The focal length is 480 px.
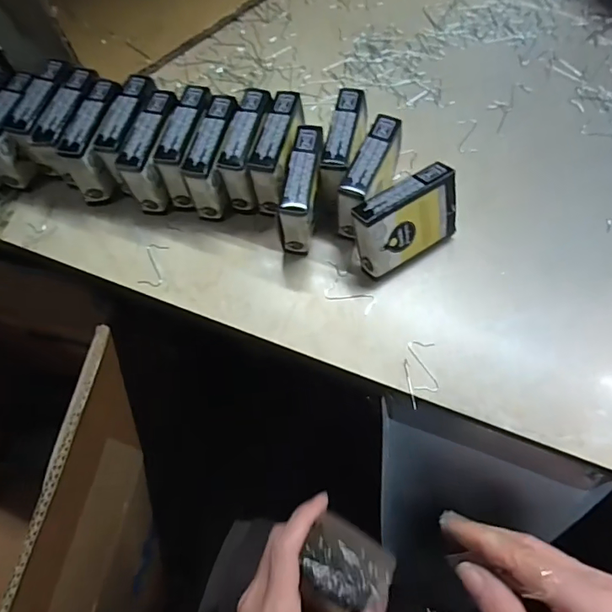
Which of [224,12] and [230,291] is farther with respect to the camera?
[224,12]

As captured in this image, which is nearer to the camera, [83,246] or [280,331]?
[280,331]

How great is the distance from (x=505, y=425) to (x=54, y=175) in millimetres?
386

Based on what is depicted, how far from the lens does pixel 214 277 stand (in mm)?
360

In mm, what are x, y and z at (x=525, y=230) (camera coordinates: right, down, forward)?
(166, -57, 366)

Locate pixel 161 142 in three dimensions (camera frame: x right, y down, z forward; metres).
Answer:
(-0.101, -0.114, 0.338)

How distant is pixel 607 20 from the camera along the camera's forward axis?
1.481ft

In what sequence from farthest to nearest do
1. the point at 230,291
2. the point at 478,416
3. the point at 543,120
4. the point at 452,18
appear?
the point at 452,18, the point at 543,120, the point at 230,291, the point at 478,416

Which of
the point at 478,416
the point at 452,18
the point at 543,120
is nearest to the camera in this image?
the point at 478,416

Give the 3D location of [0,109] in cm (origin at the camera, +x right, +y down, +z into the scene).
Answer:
(-22.6, -14.5, 35.8)

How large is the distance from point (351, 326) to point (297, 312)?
3.9cm

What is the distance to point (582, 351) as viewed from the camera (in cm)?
32.5

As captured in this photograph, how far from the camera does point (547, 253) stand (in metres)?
0.357

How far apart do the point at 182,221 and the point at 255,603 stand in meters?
0.271

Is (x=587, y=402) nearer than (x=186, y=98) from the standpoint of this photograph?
Yes

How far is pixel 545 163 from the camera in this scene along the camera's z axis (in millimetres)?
392

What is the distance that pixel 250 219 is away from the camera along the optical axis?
1.241ft

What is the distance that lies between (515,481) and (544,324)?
111 mm

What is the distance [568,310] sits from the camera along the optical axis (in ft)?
1.106

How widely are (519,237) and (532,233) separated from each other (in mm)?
10

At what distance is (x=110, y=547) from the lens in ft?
1.473

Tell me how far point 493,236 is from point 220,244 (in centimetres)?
20.7

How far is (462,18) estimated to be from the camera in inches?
18.13
